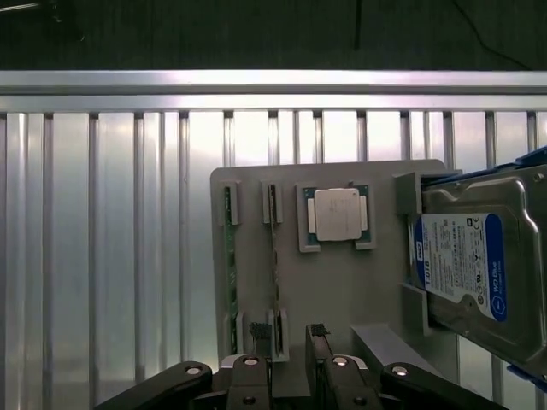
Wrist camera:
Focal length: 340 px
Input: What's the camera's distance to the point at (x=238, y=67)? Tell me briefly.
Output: 116.4 centimetres or so.
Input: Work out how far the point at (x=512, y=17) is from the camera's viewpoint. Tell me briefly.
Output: About 123.8 centimetres from the camera.
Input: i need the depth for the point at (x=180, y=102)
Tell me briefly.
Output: The camera is 29.7 centimetres from the point at (x=180, y=102).
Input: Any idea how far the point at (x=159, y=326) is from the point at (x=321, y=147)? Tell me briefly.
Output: Looks like 21.1 centimetres.
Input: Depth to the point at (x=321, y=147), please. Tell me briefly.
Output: The camera is 30.2 centimetres from the point at (x=321, y=147).
